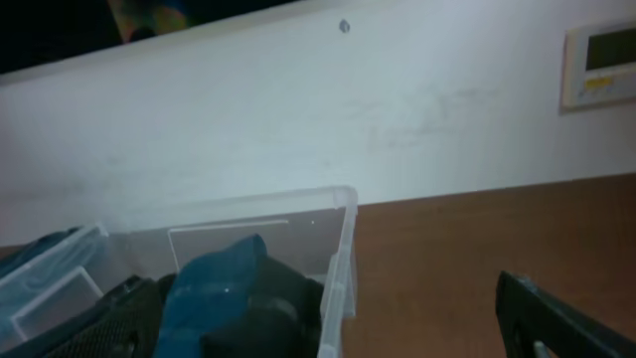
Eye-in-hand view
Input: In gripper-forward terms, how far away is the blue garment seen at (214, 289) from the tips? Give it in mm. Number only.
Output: 205
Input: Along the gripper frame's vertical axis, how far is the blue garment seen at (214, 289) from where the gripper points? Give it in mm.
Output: 194 down
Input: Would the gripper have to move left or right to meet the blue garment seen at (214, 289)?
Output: left
